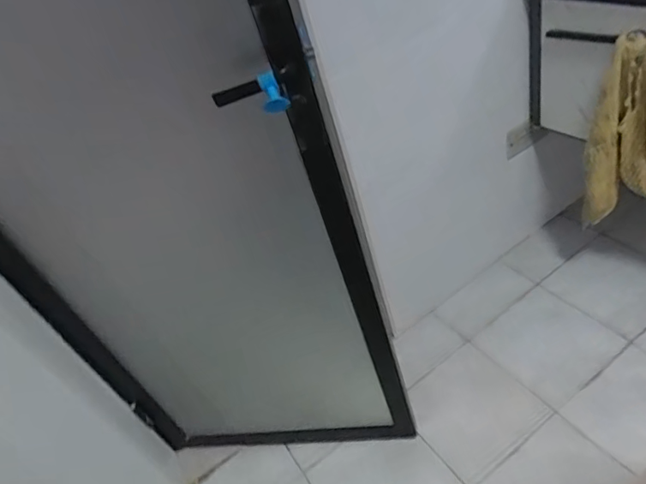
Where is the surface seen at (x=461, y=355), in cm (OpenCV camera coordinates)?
(39.8, 32.8, 140.7)

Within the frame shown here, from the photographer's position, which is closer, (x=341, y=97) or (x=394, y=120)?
(x=341, y=97)

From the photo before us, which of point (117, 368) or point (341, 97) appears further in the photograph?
point (117, 368)

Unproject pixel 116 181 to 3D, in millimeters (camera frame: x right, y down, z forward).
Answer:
(-393, -116, 932)

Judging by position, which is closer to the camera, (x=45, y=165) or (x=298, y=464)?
(x=45, y=165)

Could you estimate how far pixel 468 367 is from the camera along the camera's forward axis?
1380 millimetres

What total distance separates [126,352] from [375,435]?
655 mm

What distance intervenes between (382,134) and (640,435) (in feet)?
3.12

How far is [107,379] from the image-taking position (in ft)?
3.80

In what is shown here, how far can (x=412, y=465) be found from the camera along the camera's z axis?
1.23 m

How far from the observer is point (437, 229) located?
1550mm

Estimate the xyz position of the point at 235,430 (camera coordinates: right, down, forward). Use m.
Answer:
(-0.233, 0.501, 1.302)

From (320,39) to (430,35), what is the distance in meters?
0.36

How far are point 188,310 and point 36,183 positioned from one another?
44.0 cm

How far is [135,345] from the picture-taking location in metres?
1.17

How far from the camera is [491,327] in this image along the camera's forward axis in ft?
4.76

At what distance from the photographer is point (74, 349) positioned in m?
1.07

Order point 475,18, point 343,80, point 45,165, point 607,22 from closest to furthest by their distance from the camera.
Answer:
1. point 45,165
2. point 343,80
3. point 475,18
4. point 607,22

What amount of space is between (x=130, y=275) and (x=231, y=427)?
0.50m

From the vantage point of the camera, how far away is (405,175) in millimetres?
1361

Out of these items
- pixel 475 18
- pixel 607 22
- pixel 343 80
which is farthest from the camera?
pixel 607 22

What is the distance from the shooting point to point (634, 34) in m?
1.04

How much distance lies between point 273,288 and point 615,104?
0.91 metres
